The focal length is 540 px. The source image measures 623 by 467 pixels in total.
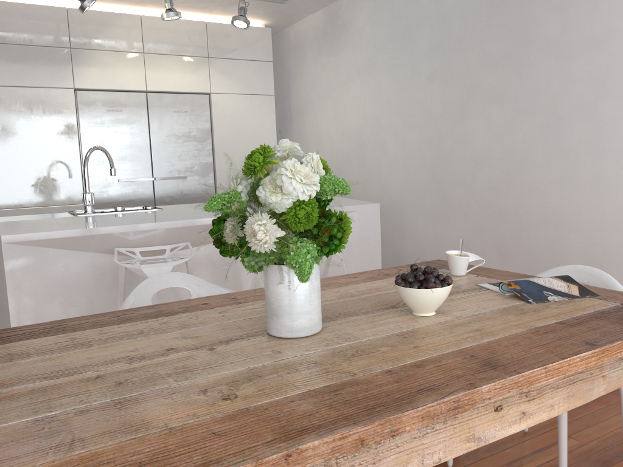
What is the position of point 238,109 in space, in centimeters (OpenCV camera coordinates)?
(-67, -114, 497)

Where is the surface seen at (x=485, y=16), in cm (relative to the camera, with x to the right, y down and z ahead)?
(104, -130, 322)

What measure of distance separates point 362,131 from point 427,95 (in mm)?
801

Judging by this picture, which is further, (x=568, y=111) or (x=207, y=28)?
(x=207, y=28)

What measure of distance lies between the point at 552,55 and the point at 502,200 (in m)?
0.85

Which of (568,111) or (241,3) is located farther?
(241,3)

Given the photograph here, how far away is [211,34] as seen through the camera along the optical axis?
188 inches

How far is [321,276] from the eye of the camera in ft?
10.9

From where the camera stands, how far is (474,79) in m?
3.33

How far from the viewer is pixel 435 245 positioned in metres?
3.78

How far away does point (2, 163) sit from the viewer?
407 centimetres

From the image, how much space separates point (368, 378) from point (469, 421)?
0.66 ft

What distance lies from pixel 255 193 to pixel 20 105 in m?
3.71

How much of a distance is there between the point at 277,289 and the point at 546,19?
2481mm

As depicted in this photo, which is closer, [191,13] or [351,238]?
[351,238]

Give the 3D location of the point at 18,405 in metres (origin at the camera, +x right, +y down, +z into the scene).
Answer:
(-0.49, 0.29, 0.91)

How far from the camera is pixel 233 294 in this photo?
1683mm

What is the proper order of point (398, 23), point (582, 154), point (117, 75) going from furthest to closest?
point (117, 75) → point (398, 23) → point (582, 154)

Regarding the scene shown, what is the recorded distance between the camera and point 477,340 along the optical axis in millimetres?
1142

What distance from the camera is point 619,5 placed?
254 cm

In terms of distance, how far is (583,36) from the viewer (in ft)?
8.88

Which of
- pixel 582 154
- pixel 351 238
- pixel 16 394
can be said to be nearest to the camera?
pixel 16 394

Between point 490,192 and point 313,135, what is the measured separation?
2173 millimetres
